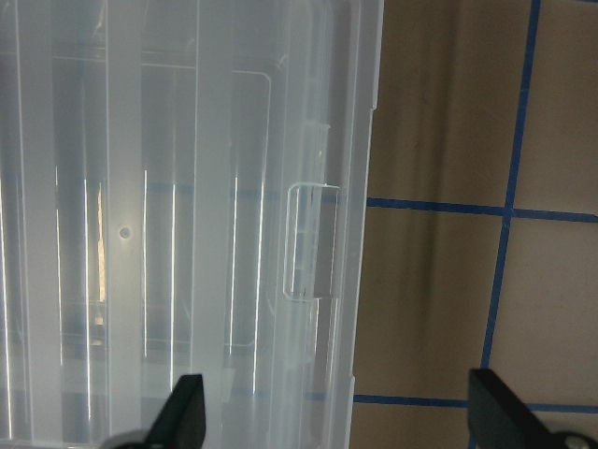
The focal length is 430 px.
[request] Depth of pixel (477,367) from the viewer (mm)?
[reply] Approx. 524 mm.
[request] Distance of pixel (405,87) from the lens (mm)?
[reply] Approx. 471 mm.
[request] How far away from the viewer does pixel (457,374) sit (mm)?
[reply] Approx. 525 mm.
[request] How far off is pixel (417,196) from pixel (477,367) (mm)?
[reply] Approx. 222 mm.
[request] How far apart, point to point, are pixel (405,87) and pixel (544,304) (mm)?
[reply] Approx. 303 mm.
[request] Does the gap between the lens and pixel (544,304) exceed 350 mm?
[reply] Yes.
